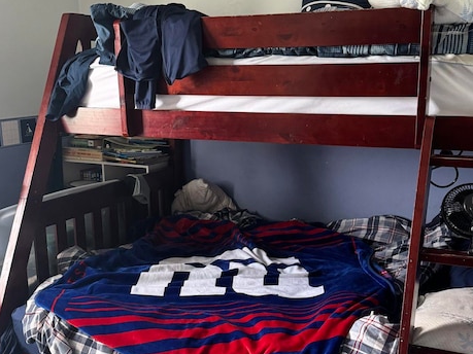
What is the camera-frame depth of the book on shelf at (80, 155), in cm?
329.6
